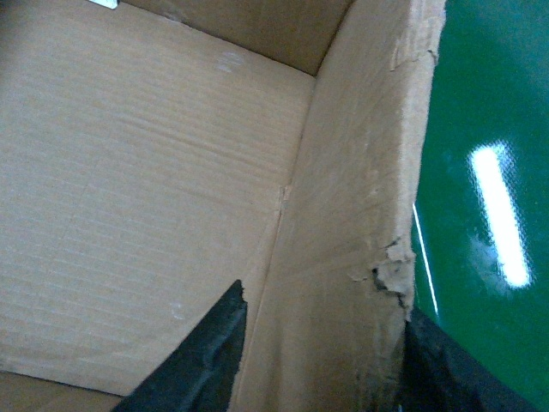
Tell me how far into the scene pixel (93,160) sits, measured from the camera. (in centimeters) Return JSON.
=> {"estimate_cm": 25.9}
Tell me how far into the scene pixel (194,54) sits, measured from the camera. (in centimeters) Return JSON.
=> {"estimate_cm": 30.3}
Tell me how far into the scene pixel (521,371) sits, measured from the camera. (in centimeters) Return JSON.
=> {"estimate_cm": 30.4}
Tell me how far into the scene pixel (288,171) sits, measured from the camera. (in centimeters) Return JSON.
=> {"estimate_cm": 29.5}
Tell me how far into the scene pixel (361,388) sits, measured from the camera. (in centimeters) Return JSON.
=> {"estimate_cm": 8.4}
